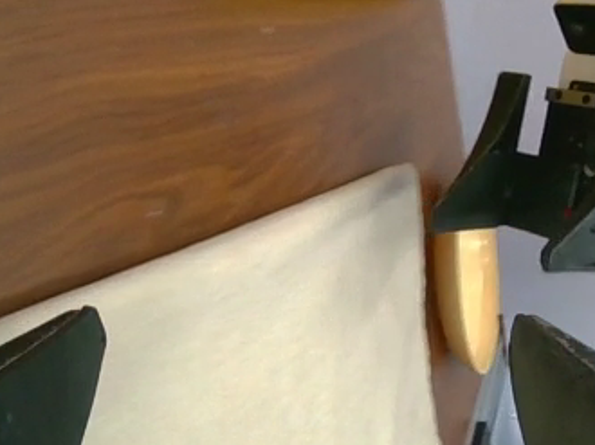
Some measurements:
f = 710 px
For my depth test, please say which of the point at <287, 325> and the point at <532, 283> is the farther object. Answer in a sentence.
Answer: As for the point at <287, 325> and the point at <532, 283>, the farther away is the point at <532, 283>.
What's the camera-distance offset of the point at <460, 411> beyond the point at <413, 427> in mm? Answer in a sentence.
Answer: Behind the point at <413, 427>, at a greater camera distance, sits the point at <460, 411>, by 162 mm.
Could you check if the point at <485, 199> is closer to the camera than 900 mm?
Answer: Yes.
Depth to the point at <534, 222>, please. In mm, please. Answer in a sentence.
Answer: The point at <534, 222> lies at roughly 443 mm from the camera.
